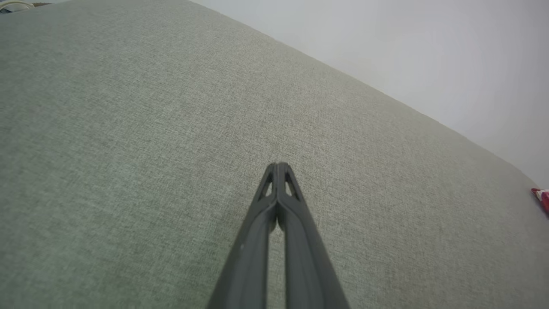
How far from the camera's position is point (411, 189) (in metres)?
0.205

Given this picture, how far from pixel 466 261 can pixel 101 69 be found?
35.2cm

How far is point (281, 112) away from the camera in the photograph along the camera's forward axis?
0.679ft

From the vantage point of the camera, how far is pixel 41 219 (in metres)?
0.102

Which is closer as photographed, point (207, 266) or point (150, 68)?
point (207, 266)

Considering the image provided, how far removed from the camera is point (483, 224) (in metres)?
0.213

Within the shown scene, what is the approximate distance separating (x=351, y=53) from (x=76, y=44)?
508 millimetres

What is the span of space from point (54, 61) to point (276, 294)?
0.236m

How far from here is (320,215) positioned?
6.09 inches

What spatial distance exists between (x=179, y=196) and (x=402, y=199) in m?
0.189

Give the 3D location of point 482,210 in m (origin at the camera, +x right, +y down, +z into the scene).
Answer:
(0.242, 0.069, 0.229)

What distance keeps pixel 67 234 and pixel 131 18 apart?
0.244 m

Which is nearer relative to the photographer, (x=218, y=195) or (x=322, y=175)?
(x=218, y=195)

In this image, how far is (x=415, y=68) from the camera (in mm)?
499

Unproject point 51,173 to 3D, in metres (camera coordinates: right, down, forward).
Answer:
(-0.125, 0.013, 0.114)

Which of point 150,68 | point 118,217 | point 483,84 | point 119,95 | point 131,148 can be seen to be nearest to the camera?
point 118,217

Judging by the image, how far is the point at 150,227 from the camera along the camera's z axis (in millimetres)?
118

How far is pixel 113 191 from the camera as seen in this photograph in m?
0.120

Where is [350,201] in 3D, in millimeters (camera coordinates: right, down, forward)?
(63, 41, 170)

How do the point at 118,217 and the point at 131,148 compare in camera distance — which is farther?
the point at 131,148

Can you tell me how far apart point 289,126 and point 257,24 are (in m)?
0.405

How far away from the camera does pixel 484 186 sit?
273 millimetres

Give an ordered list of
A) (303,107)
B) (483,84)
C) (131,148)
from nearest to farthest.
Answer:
1. (131,148)
2. (303,107)
3. (483,84)
